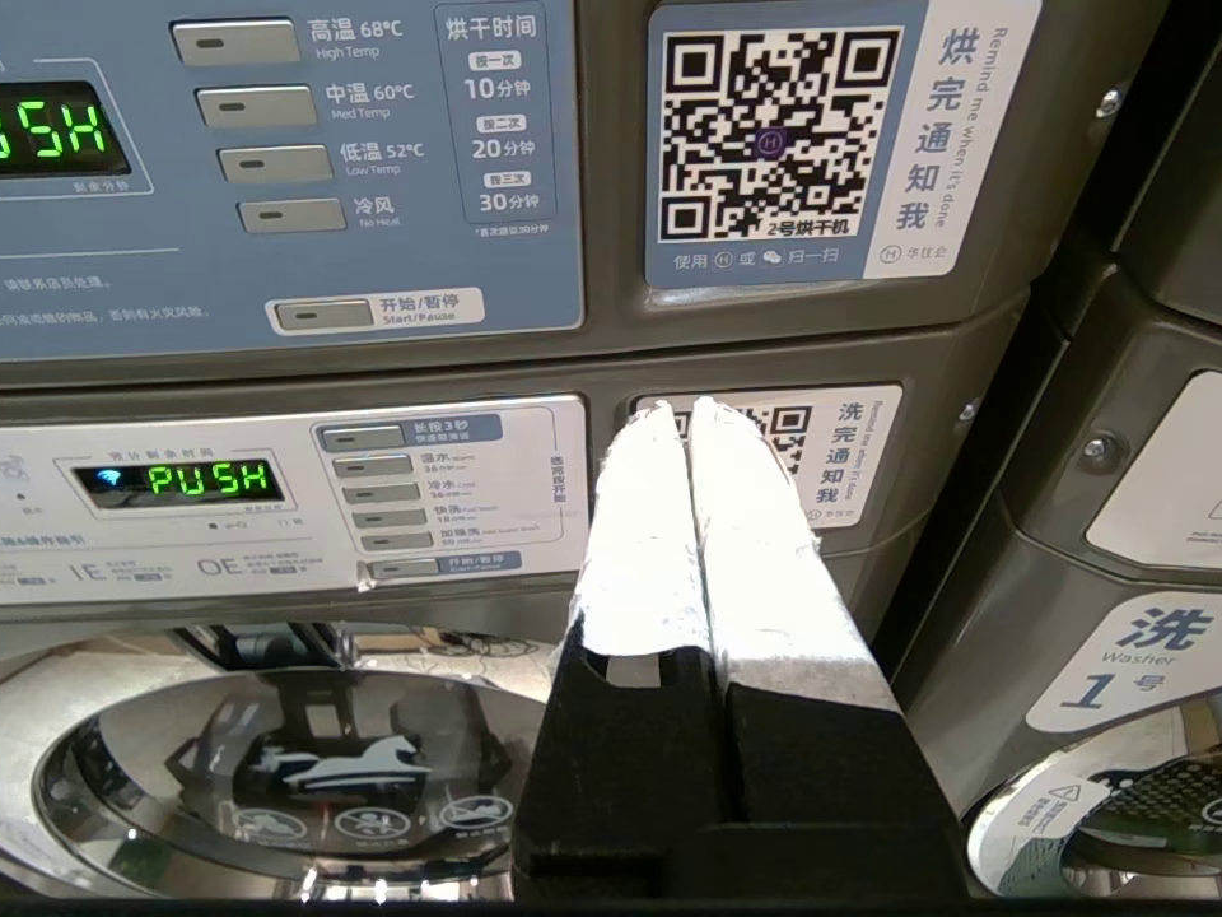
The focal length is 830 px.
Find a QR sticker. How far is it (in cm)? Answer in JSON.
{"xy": [773, 91], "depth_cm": 21.5}
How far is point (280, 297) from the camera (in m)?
0.240
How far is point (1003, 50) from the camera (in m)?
0.214
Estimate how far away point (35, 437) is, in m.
0.276
